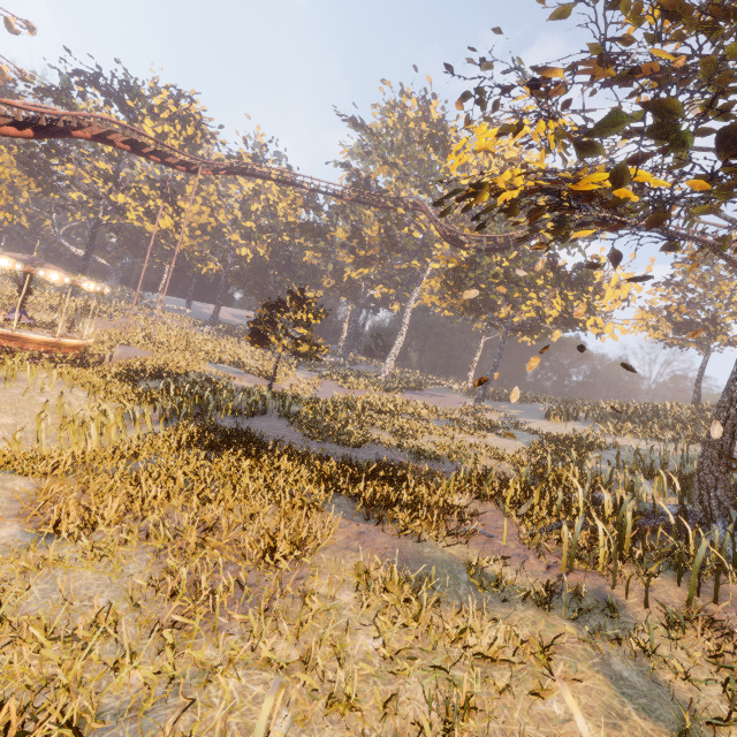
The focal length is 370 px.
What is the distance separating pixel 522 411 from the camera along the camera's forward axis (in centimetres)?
3162

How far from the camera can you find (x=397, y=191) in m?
47.4

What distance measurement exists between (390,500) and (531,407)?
32033 millimetres

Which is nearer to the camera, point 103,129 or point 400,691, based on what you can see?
point 400,691

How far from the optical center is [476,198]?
7.54 m

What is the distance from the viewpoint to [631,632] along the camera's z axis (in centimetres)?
483

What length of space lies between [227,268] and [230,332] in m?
13.4

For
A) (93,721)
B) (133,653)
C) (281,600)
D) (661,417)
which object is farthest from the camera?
(661,417)

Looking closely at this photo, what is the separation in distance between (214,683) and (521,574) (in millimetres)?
4561

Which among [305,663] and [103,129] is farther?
[103,129]

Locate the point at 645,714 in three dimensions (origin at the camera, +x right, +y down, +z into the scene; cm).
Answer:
(276, 345, 367)

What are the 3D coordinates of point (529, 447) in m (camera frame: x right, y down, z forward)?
(6.97, 3.42, 16.00)

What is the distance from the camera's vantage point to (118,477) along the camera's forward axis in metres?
7.98

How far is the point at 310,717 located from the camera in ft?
10.8

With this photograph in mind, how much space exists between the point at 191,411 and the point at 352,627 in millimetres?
11756

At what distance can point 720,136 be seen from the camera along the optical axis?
14.5 ft

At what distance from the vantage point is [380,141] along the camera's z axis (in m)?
53.0

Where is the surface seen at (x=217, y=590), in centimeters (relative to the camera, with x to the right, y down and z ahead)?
(-195, 286, 475)

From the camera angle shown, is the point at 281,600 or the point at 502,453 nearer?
the point at 281,600

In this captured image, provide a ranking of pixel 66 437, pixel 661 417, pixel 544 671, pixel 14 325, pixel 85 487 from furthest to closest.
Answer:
pixel 661 417 → pixel 14 325 → pixel 66 437 → pixel 85 487 → pixel 544 671

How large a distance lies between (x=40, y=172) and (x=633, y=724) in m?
65.9

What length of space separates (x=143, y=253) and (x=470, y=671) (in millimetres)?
80103

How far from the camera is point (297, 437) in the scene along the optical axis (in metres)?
13.5
